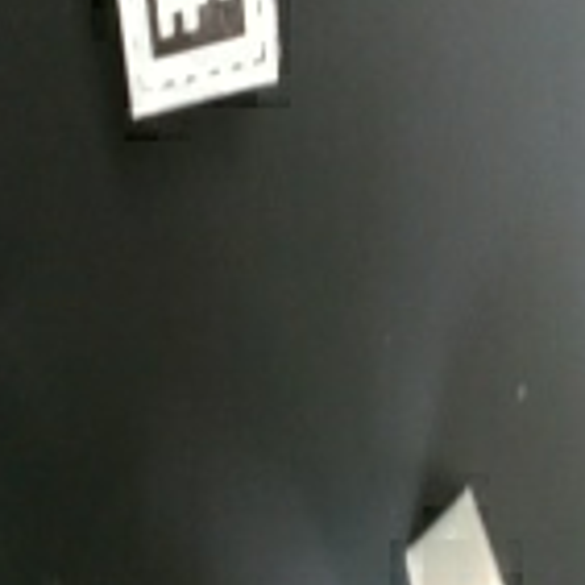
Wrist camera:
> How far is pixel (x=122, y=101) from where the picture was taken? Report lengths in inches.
Approximately 6.5 in.
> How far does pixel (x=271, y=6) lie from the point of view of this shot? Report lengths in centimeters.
Its depth is about 13.4 cm.
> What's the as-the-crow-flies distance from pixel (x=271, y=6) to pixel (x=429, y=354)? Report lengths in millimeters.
It comes to 73 mm.
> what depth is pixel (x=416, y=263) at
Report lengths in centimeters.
Its depth is about 17.3 cm.
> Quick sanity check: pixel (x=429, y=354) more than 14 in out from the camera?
No
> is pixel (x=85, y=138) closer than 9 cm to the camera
No
